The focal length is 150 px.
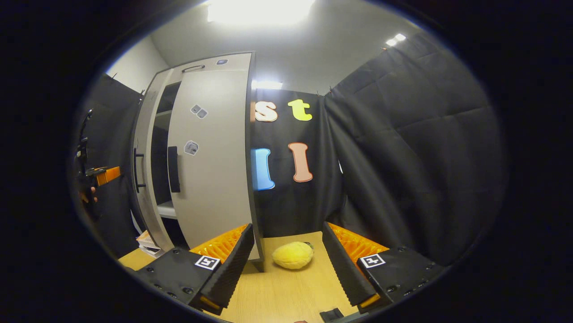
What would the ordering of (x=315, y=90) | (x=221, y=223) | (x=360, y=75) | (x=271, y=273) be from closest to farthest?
(x=221, y=223), (x=271, y=273), (x=360, y=75), (x=315, y=90)

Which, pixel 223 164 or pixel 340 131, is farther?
pixel 340 131

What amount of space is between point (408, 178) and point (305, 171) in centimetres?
67.4

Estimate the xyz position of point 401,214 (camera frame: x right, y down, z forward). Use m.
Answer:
(0.656, 0.316, 0.577)

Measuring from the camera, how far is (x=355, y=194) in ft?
2.978

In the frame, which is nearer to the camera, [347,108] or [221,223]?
[221,223]

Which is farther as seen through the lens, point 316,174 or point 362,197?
point 316,174

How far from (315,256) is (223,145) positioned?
752 mm

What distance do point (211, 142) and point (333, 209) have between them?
99.1cm

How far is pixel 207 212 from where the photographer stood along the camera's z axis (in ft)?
1.161

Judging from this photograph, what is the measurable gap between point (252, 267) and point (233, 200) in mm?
457

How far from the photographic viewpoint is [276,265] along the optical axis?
1.835 feet

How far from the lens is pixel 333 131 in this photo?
110.8 centimetres

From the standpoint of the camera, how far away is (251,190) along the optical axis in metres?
0.410

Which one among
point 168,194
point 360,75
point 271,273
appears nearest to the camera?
point 271,273

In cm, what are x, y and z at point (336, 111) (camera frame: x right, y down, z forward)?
(41.8, -51.2, 107.8)

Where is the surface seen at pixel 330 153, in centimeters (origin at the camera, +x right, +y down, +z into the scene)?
(34.2, -10.8, 108.6)

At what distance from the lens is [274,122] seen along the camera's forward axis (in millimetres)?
1017

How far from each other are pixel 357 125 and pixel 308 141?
0.392m

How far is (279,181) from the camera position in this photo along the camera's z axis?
0.924m

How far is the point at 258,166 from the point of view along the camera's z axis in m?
0.864

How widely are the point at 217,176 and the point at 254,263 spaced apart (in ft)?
1.650

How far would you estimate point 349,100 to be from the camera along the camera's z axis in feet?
3.041
